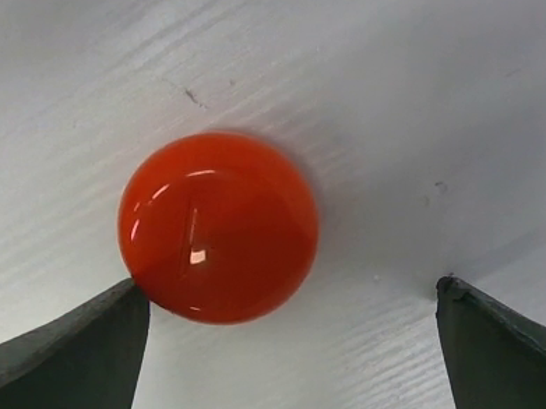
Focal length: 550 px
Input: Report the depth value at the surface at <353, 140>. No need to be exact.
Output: Approximately 0.14 m
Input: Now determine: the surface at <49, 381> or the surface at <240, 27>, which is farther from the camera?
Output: The surface at <240, 27>
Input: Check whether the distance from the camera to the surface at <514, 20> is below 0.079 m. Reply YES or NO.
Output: NO
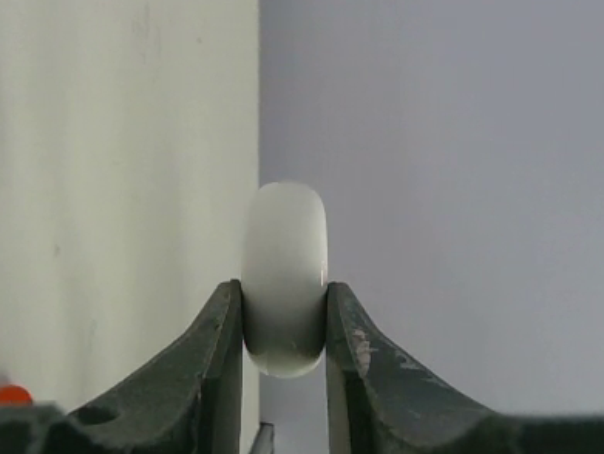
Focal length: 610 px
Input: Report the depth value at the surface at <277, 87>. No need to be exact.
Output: Approximately 0.69 m
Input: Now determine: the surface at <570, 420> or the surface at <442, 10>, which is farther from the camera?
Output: The surface at <442, 10>
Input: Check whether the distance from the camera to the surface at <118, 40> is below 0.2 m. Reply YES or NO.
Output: NO
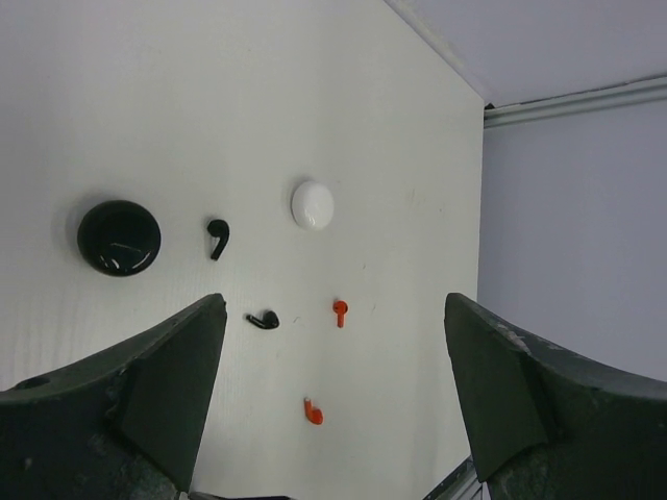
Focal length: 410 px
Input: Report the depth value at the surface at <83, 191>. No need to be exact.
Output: Approximately 0.25 m
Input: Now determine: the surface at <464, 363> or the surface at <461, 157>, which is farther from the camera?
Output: The surface at <461, 157>
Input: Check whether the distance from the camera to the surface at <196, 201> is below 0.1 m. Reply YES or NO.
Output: NO
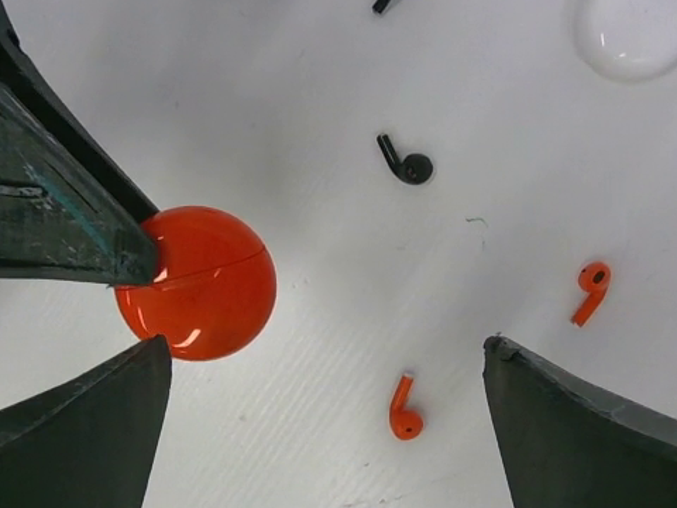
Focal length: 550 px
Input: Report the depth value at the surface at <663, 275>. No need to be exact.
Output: Approximately 0.26 m
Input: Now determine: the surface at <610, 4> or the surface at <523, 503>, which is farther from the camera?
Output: The surface at <610, 4>
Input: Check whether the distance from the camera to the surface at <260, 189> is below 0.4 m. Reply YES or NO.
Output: YES
